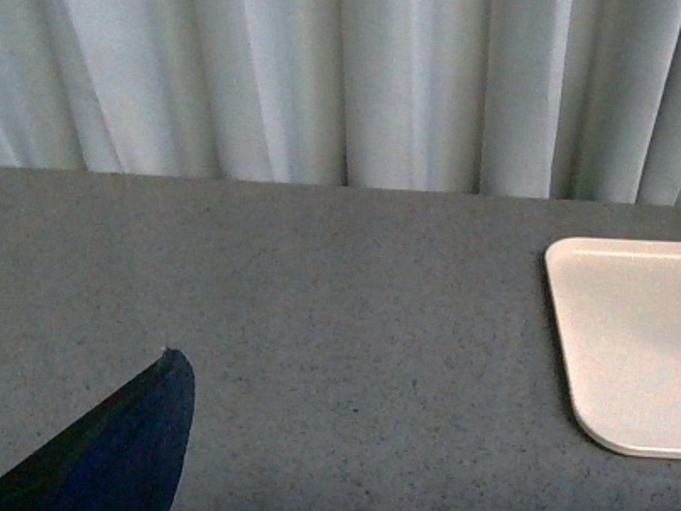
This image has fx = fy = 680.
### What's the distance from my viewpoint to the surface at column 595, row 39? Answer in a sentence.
The surface at column 595, row 39 sits 0.568 m from the camera.

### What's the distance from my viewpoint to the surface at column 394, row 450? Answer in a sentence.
The surface at column 394, row 450 sits 0.389 m from the camera.

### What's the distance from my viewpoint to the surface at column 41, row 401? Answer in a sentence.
The surface at column 41, row 401 sits 0.436 m from the camera.

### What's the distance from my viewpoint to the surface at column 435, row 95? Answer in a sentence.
The surface at column 435, row 95 sits 0.621 m from the camera.

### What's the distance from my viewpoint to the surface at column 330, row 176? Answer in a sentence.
The surface at column 330, row 176 sits 0.698 m from the camera.

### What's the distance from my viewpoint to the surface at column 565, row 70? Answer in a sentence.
The surface at column 565, row 70 sits 0.577 m from the camera.

